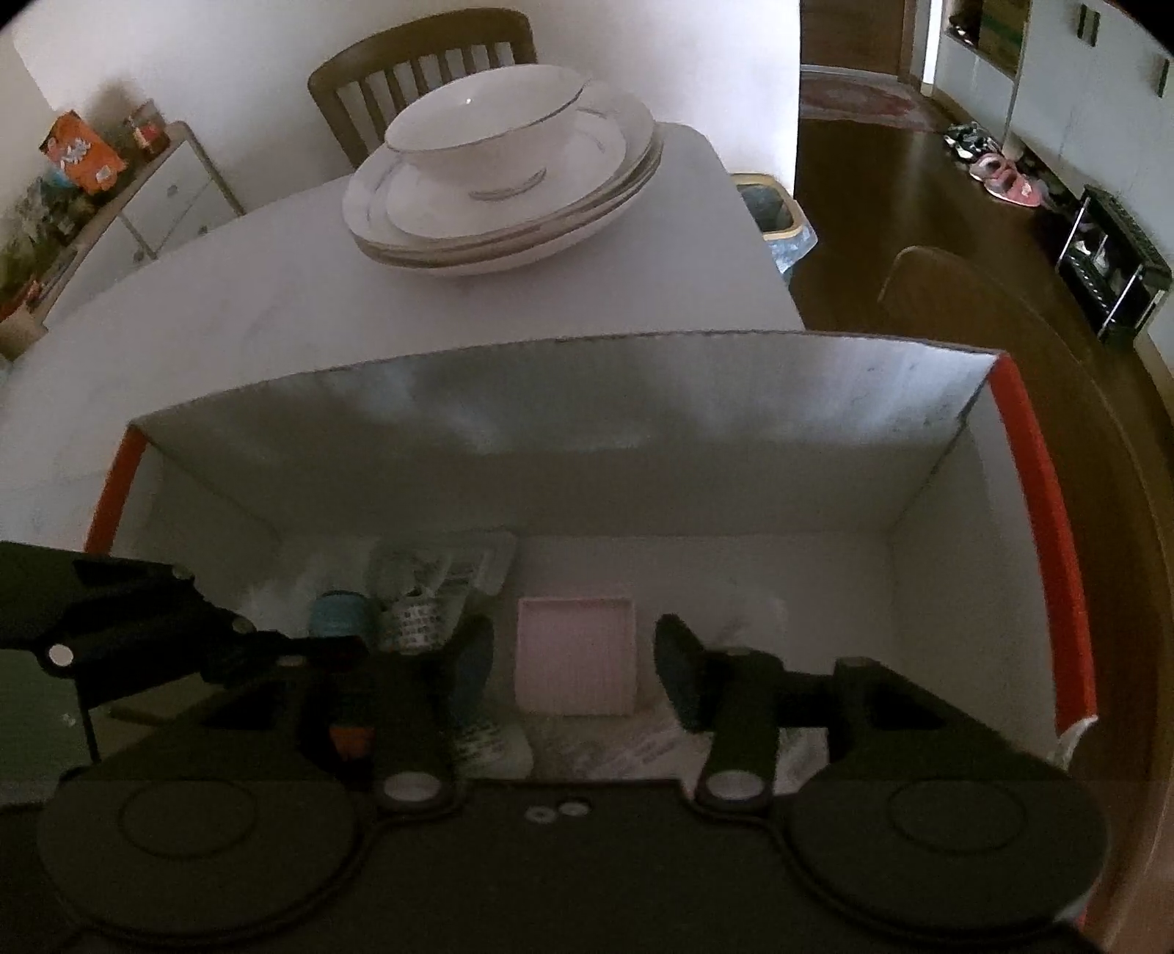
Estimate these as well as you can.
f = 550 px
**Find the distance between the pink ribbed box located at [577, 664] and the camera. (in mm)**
191

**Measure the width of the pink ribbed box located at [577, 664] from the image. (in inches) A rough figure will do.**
2

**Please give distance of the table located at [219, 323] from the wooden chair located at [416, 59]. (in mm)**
754

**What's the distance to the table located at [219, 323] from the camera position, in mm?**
352

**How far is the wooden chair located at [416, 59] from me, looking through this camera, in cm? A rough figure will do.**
72

